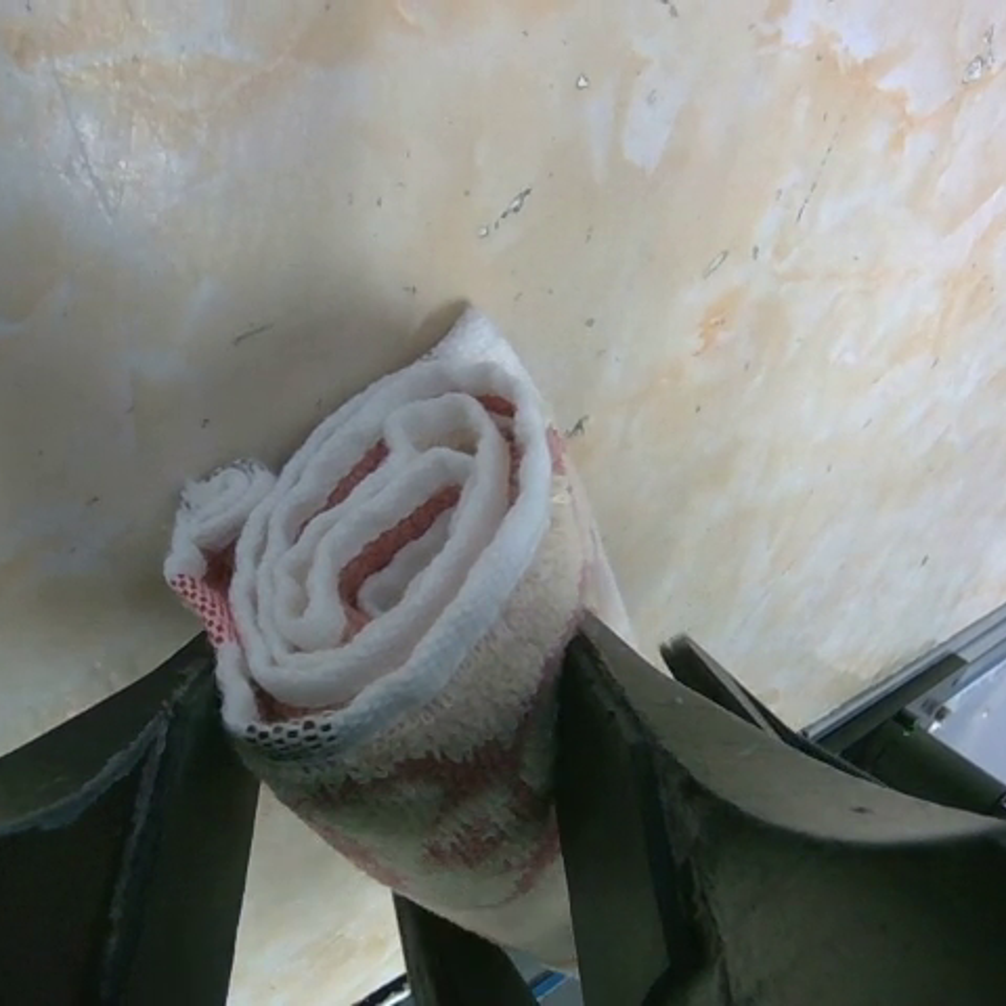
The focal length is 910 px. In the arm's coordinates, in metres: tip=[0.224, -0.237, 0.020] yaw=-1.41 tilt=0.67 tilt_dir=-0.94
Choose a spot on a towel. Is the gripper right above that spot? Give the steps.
Towel: pixel (388, 575)
Spot straight below the gripper: (348, 571)
Gap right in the picture ≈ -0.013 m, after correcting for the viewing angle (in raw pixels, the point is right of the landing spot)
Gap up in the picture ≈ 0.025 m
Picture right, in the arm's axes = (cos(yaw), sin(yaw)) = (cos(-1.41), sin(-1.41)) = (0.160, -0.987)
Picture up, in the arm's axes = (-sin(yaw), cos(yaw)) = (0.987, 0.160)
Move = gap right * picture right + gap up * picture up = -0.013 * (0.160, -0.987) + 0.025 * (0.987, 0.160) = (0.023, 0.017) m
Goal = tip + move = (0.224, -0.237) + (0.023, 0.017) = (0.247, -0.220) m
Distance to move = sqrt(0.023^2 + 0.017^2) = 0.029 m
Lined up (within 0.02 m)? 0.029 >= 0.02, so no
